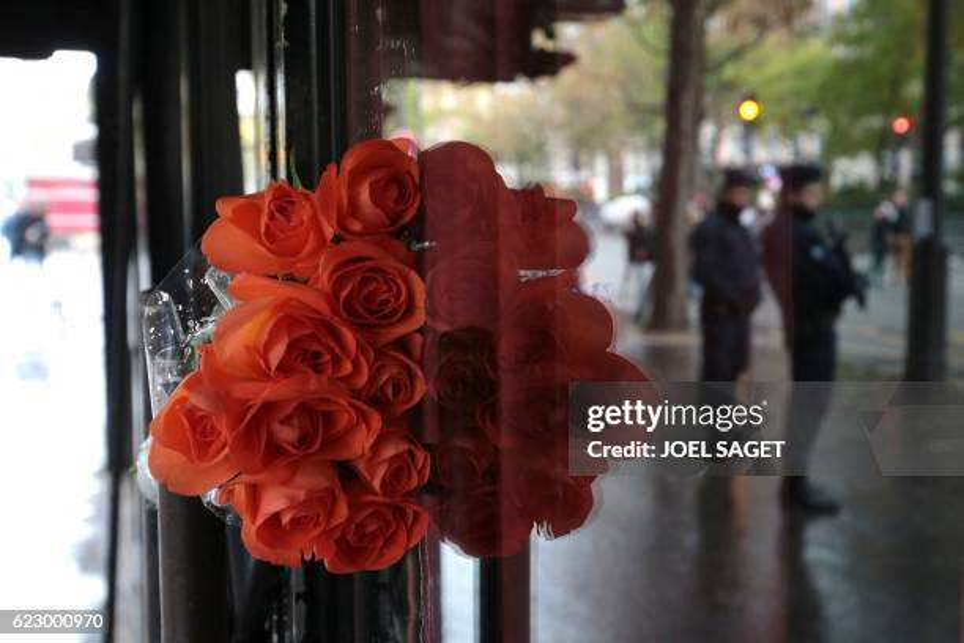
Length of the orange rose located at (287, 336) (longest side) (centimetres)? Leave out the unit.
7.0
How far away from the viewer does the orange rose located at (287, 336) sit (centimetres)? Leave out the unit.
76.4
